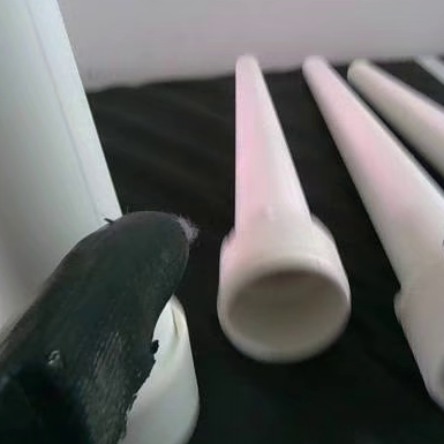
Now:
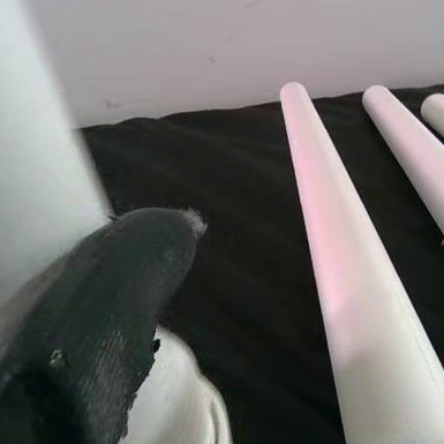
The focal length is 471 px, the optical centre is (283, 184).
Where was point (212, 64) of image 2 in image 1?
[181, 38]
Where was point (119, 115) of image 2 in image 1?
[100, 82]
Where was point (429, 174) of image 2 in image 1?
[333, 109]
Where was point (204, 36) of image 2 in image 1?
[174, 14]
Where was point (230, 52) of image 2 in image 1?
[195, 29]
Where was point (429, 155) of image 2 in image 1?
[337, 97]
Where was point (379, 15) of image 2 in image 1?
[320, 0]
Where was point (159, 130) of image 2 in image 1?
[134, 90]
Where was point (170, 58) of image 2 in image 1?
[144, 33]
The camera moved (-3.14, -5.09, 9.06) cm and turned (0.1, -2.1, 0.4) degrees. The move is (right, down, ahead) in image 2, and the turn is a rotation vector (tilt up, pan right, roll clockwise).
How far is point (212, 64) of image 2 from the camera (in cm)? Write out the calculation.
Match in image 1: (181, 38)
Lens distortion: small
With the camera's turn undone = (181, 38) rotated by (-0.1, 2.1, -0.4) degrees = (198, 41)
Disparity in y = 41 - 64 = -23 px
Pixels from centre = 41 - 184 = -143 px
Depth = (focal length · move down - pixels from centre · move ahead) / disparity = (471 · (-5.09) - (-143) · 9.06) / (-23) = (-2397.39 - (-1295.58)) / (-23) = -1101.81 / (-23) = 47.9 cm
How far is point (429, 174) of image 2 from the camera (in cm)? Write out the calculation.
Match in image 1: (333, 109)
Lens distortion: small
With the camera's turn undone = (333, 109) rotated by (-0.1, 2.1, -0.4) degrees = (350, 109)
Disparity in x = 350 - 429 = -79 px
Pixels from centre = 350 - 283 = 67 px
Depth = (focal length · move right - pixels from centre · move ahead) / disparity = (471 · (-3.14) - 67 · 9.06) / (-79) = (-1478.94 - 607.02) / (-79) = -2085.96 / (-79) = 26.4 cm
